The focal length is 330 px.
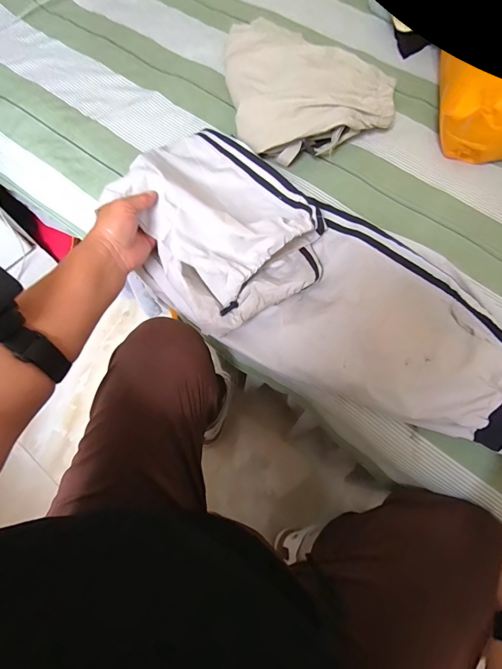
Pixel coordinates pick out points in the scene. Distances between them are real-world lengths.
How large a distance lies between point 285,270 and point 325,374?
0.143 meters

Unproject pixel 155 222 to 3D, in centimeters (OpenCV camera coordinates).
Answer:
(-12.3, -14.4, 43.0)

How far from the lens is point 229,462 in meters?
0.794

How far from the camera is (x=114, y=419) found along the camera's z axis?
1.214 ft

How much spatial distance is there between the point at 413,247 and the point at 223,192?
0.265 meters

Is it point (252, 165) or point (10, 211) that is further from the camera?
point (10, 211)

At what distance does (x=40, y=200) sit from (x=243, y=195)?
574 millimetres

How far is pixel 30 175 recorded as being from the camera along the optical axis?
718 millimetres

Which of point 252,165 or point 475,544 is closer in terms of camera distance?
point 475,544

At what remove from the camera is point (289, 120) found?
476 millimetres

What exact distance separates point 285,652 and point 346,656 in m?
0.073

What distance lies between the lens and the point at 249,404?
2.726ft

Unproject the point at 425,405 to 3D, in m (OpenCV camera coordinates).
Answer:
(0.194, 0.079, 0.372)

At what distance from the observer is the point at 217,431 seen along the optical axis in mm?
776

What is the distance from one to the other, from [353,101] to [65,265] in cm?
46.3

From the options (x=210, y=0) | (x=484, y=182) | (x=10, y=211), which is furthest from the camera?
(x=10, y=211)

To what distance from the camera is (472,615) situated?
32.3cm

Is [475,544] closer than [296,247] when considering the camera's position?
Yes

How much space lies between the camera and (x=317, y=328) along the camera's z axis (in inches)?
16.16

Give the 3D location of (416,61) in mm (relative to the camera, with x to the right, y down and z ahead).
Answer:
(316, -523, 638)

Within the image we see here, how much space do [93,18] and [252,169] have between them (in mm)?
514

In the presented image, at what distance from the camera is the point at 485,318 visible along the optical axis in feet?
1.316

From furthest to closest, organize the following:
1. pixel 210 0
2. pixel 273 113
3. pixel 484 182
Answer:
pixel 210 0 > pixel 484 182 > pixel 273 113
